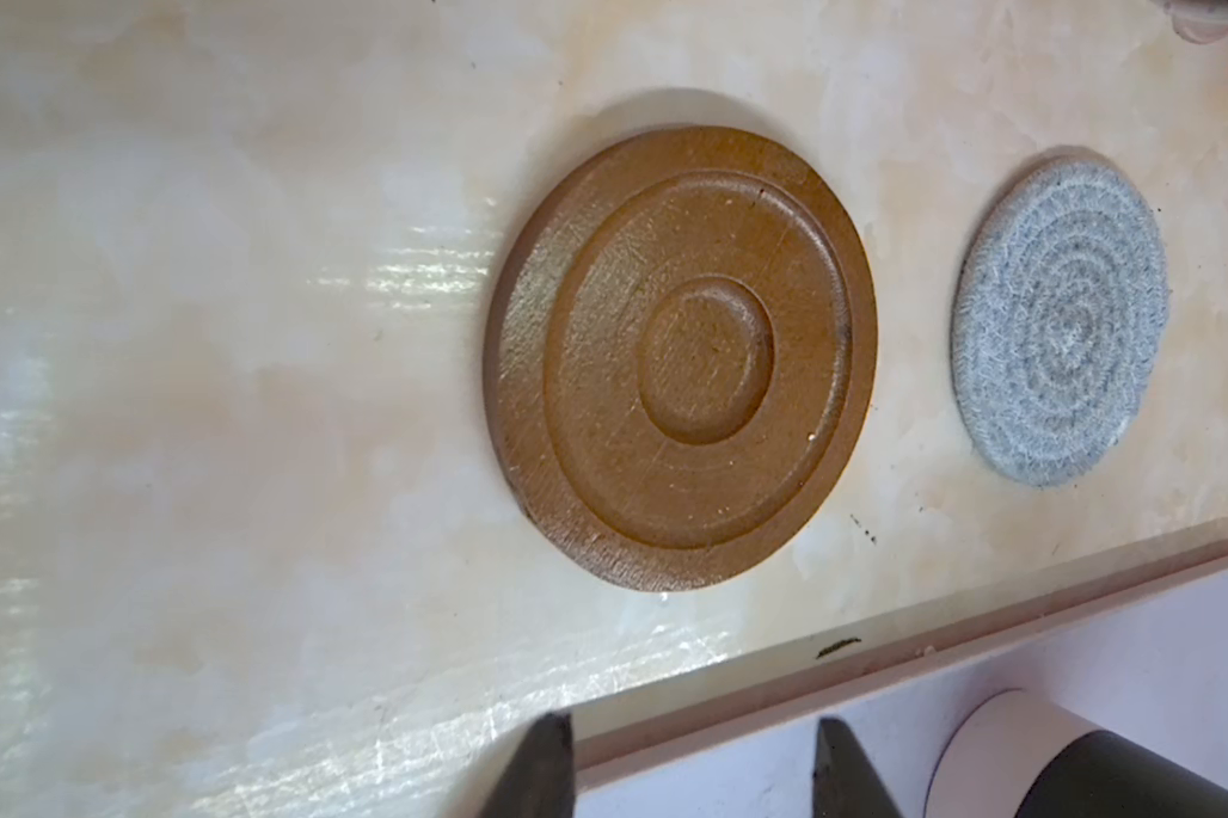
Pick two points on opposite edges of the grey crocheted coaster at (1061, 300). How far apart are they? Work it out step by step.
Actual span ≈ 10.6 cm
Edges: (1009, 475), (1105, 162)
Apparent span = √((1105 - 1009)² + (475 - 162)²) = 327 px
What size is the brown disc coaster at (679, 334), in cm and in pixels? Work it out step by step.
Actual span ≈ 10.7 cm
Edges: (680, 128), (680, 588)
Apparent span = 588 - 128 = 460 px
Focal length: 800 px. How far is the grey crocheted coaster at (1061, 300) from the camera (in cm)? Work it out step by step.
Distance from the camera = focal length × actual span / apparent span = 800 × 10.6 / 327 = 25.9 cm
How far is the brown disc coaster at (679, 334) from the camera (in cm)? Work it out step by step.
Distance from the camera = focal length × actual span / apparent span = 800 × 10.7 / 460 = 18.6 cm
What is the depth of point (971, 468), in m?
0.269
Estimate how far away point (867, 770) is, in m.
0.082
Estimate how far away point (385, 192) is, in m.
0.170
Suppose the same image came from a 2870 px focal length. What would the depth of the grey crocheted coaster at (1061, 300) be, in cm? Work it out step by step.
Distance from the camera = focal length × actual span / apparent span = 2870 × 10.6 / 327 = 93.0 cm
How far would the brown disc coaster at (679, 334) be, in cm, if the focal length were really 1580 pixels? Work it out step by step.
Distance from the camera = focal length × actual span / apparent span = 1580 × 10.7 / 460 = 36.8 cm
